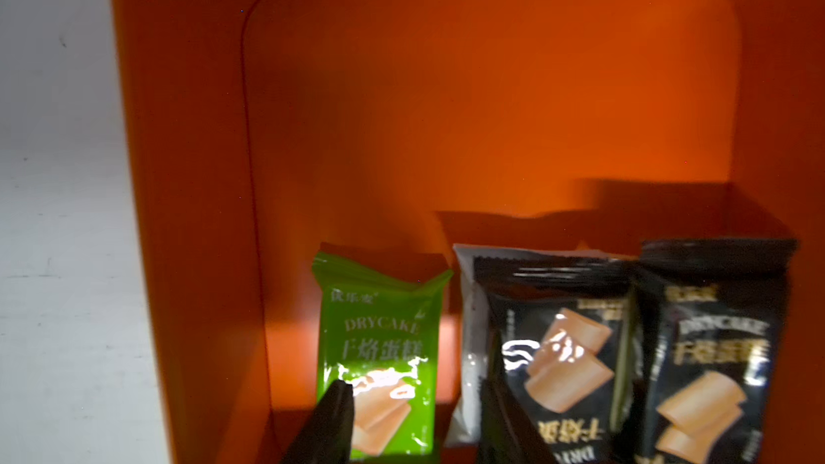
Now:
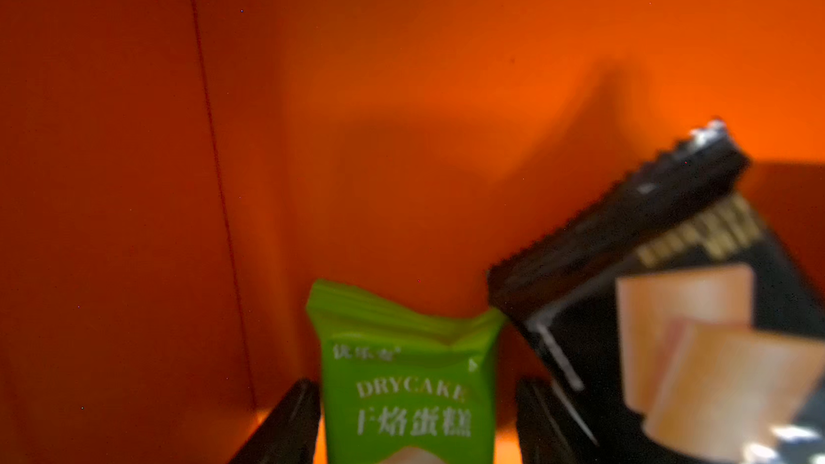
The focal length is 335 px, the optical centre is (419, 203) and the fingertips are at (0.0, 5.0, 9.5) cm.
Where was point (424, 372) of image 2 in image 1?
[392, 313]
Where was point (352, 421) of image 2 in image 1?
[339, 348]
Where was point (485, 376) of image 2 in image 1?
[433, 316]
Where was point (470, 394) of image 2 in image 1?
[422, 329]
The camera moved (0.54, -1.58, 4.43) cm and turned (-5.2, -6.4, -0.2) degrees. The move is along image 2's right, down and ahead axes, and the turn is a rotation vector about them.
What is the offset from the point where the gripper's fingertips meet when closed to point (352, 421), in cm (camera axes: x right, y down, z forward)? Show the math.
Same point in image 1: (339, 348)
Lens distortion: small
Without the rotation = (339, 348) rotated by (5.2, 6.4, 0.2) degrees = (379, 311)
Shift in y = 311 − 421 = -110 px
Pixels from centre = 311 − 203 = 108 px
Depth = (focal length × move down − pixels from centre × move ahead) / shift = (335 × (-1.58) − 108 × 4.43) / (-110) = (-529.3 − 478.44) / (-110) = -1007.74 / (-110) = 9.2 cm
Right of the camera ≈ -1.9 cm
Down from the camera ≈ 5.6 cm
From the fingertips = (right, down, depth) − fingertips = (-1.9, 5.6, 9.2) − (0.0, 5.0, 9.5) = (-1.9, 0.6, -0.3) cm
Between the fingers? yes
